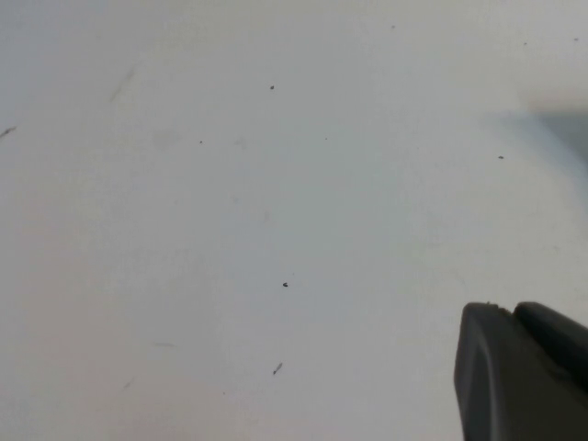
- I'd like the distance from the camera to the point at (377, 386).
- 22.3 centimeters
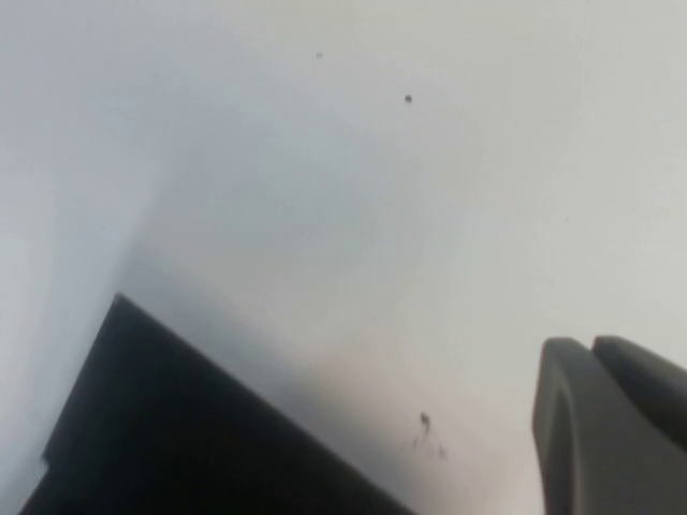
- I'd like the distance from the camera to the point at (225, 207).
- 27.3 centimeters
